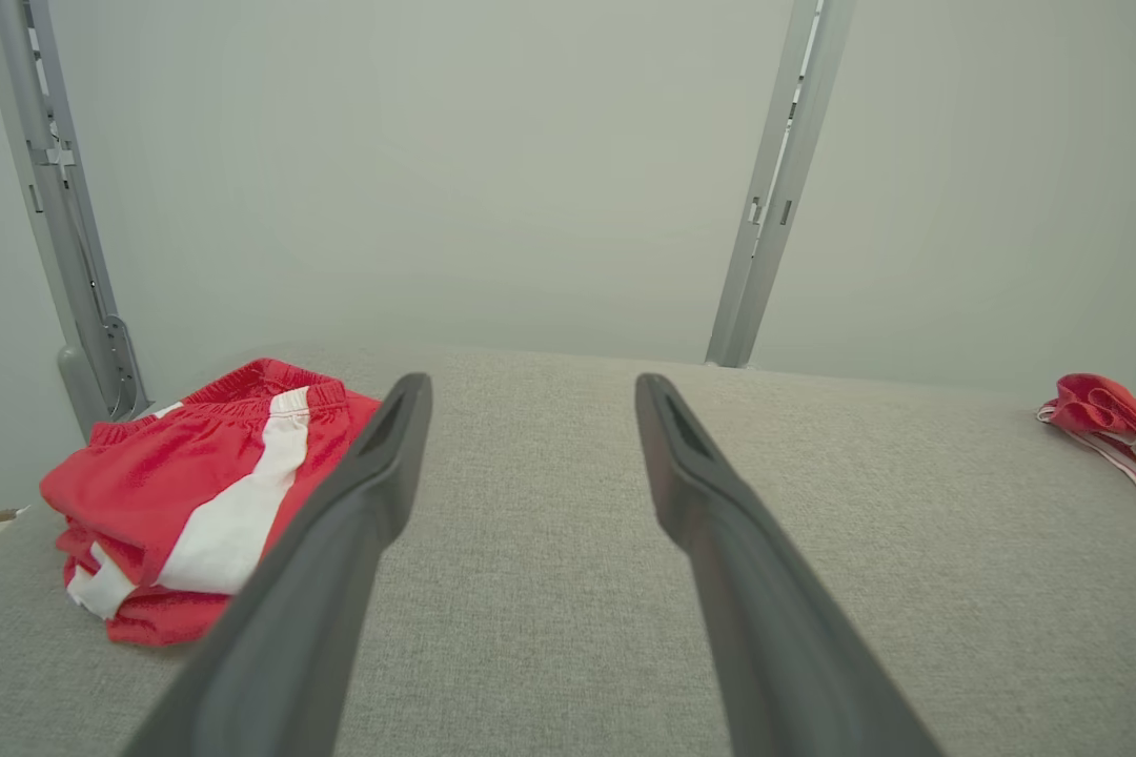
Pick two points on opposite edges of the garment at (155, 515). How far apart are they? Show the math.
Actual size ≈ 18.4 cm
Endpoints: (85, 606), (275, 361)
Size in the image = √((275 - 85)² + (606 - 361)²) = 310 px
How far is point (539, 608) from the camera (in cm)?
24.9
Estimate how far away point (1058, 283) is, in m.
0.76
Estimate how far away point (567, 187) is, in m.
0.72
